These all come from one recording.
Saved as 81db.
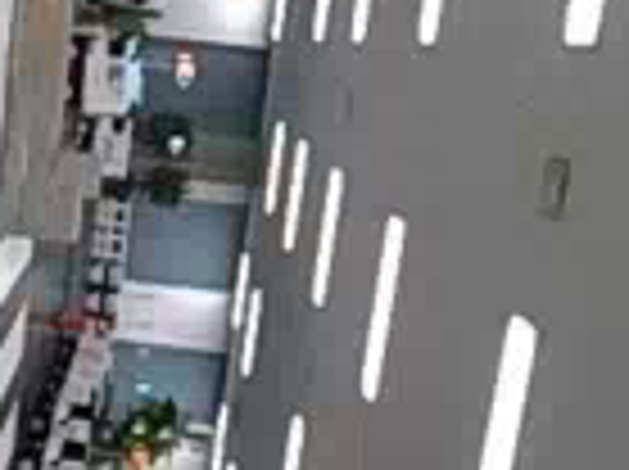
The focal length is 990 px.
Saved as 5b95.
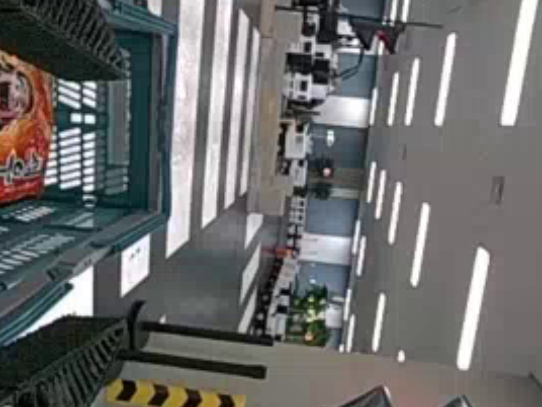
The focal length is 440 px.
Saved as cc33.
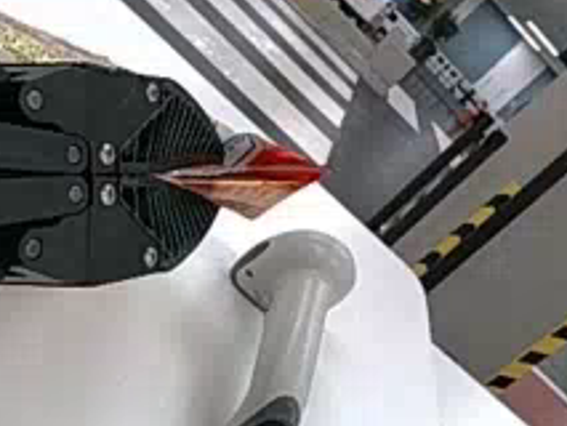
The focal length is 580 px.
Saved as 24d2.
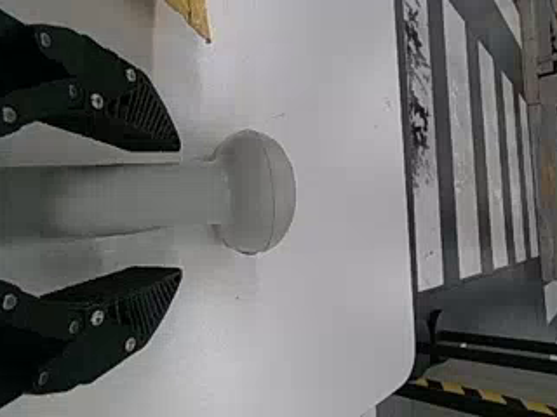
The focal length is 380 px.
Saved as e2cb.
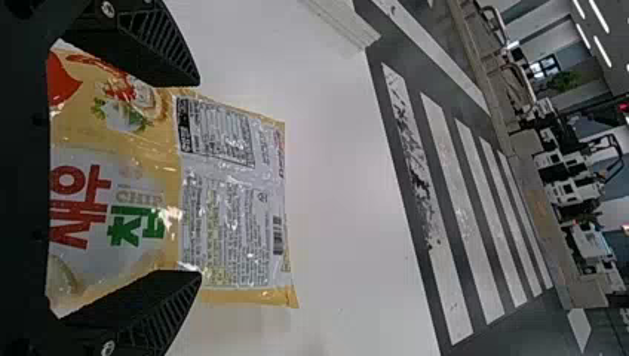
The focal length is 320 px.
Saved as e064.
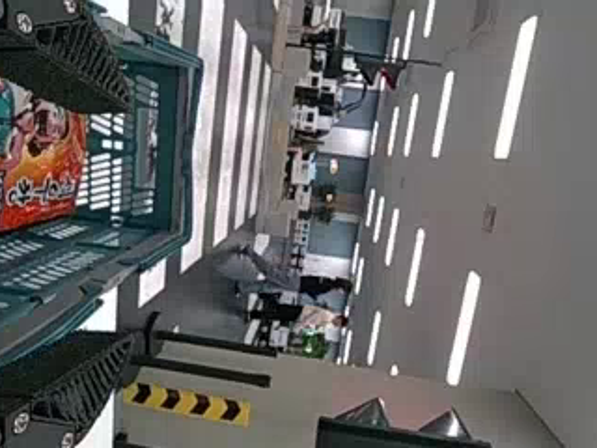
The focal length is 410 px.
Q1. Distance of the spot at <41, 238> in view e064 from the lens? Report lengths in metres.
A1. About 0.39 meters.

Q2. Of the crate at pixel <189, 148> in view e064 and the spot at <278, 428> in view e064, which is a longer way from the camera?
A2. The spot at <278, 428> in view e064.

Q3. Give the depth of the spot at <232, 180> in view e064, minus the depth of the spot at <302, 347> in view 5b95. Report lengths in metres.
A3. 1.37 meters.

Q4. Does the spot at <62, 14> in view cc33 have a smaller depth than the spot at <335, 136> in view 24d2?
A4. No.

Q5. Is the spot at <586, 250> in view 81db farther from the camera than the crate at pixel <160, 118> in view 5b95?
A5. Yes.

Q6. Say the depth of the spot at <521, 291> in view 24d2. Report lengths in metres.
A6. About 4.10 meters.

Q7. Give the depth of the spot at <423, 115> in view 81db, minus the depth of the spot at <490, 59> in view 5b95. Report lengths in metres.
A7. 2.09 meters.

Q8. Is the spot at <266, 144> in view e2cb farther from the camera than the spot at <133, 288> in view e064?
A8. No.

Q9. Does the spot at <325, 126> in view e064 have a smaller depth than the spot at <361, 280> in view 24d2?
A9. No.

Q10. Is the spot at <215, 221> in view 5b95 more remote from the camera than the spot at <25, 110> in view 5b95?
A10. Yes.

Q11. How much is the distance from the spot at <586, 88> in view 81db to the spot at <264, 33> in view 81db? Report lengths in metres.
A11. About 7.86 meters.

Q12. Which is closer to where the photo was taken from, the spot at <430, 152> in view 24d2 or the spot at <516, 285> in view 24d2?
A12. The spot at <430, 152> in view 24d2.

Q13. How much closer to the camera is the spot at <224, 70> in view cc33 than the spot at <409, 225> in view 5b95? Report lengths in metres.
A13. 4.14 meters.

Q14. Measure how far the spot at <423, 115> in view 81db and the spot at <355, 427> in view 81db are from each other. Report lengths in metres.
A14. About 2.24 meters.

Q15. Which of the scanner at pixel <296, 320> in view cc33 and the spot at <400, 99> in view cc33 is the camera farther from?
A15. The spot at <400, 99> in view cc33.

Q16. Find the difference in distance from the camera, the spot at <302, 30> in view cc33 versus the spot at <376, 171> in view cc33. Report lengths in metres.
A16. About 1.60 meters.

